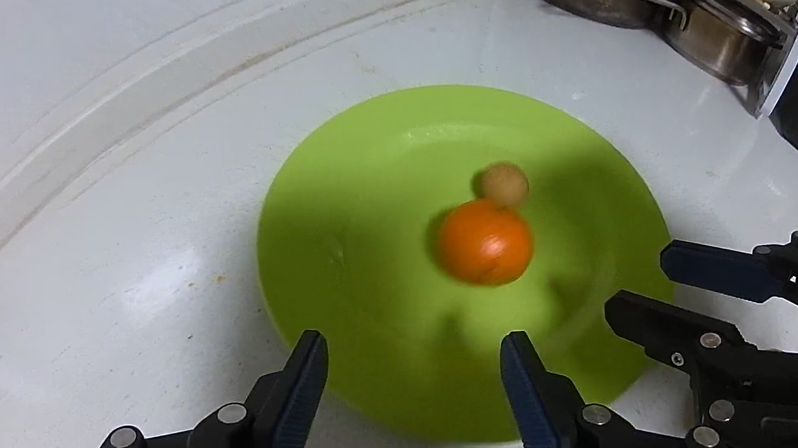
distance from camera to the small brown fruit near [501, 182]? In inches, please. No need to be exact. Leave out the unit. 8
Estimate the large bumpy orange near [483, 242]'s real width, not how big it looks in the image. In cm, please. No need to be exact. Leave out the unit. 4
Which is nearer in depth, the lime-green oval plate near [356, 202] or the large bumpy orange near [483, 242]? large bumpy orange
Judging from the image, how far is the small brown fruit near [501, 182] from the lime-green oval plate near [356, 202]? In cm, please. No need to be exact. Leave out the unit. 8
